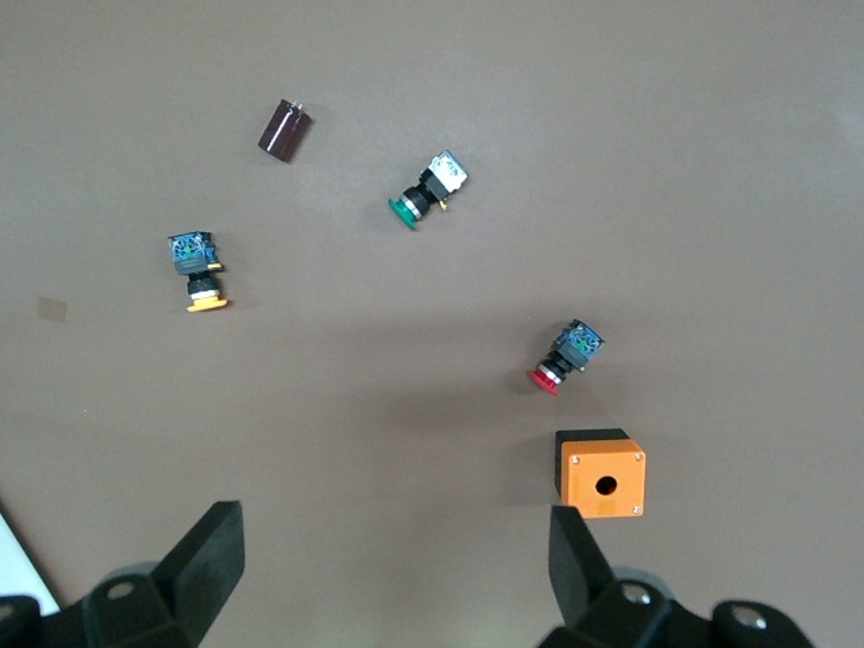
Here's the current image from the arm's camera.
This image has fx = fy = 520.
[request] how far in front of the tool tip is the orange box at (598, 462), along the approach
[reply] That'd be 34.4 centimetres.
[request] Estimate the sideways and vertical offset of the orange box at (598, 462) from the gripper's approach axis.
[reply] You'd move 17.7 centimetres to the right and 11.7 centimetres down.
